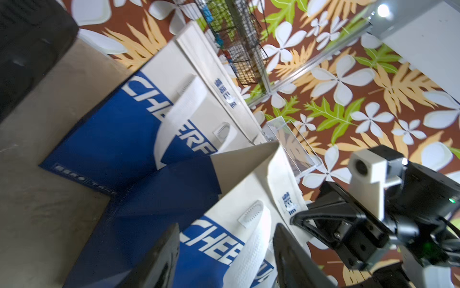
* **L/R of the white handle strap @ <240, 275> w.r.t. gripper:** right
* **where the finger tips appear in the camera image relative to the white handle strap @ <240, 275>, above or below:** above
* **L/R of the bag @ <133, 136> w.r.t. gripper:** left
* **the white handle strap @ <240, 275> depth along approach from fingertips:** 1.6 centimeters
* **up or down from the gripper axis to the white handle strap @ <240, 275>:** down
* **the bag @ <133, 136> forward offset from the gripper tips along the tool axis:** 14.2 centimeters
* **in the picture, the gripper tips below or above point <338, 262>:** above
